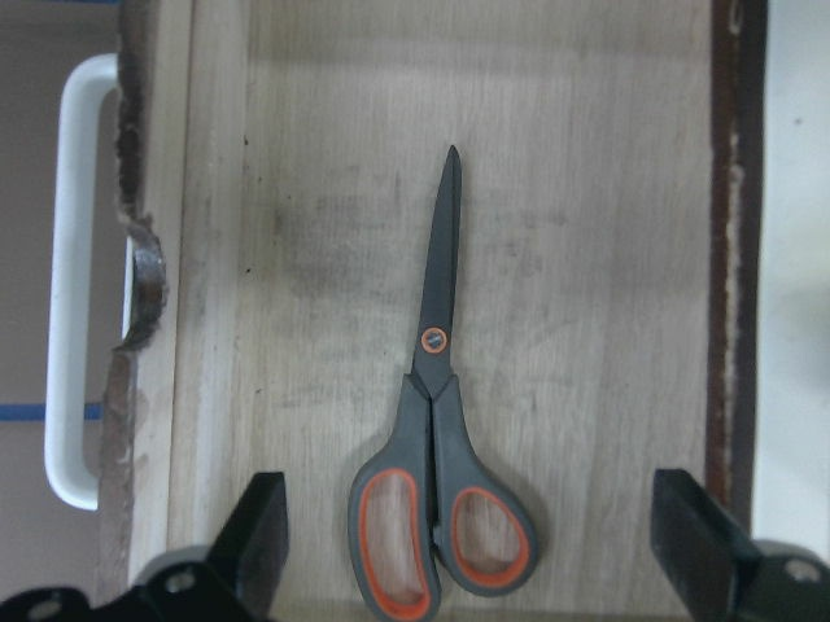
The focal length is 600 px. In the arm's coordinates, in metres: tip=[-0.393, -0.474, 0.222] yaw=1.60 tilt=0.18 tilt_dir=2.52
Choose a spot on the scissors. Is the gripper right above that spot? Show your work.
Scissors: at (438, 388)
Going straight down, the gripper lands at: (429, 465)
Error right in the picture ≈ 0.004 m
Error up in the picture ≈ 0.031 m
Picture right, in the arm's axes = (cos(yaw), sin(yaw)) = (cos(1.60), sin(1.60)) = (-0.029, 1.000)
Picture up, in the arm's axes = (-sin(yaw), cos(yaw)) = (-1.000, -0.029)
Move = error right · picture right + error up · picture up = 0.004 · (-0.029, 1.000) + 0.031 · (-1.000, -0.029) = (-0.031, 0.003) m
Target = tip + move = (-0.393, -0.474) + (-0.031, 0.003) = (-0.424, -0.471) m
Length of the move = √((-0.031)² + 0.003²) = 0.031 m
Lined up (within 0.02 m)? 0.031 ≥ 0.02, so no
